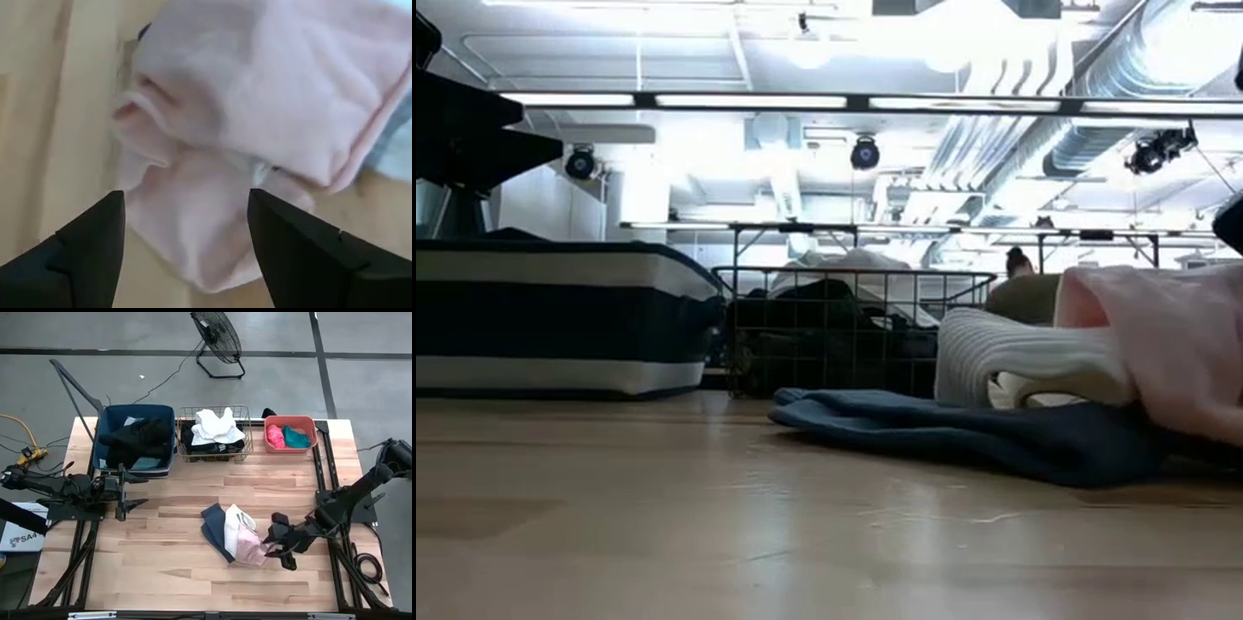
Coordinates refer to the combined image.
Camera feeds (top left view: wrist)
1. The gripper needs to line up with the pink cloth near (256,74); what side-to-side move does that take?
Estimate: 3.2 cm to the right.
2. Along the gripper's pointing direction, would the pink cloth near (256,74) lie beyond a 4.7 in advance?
No.
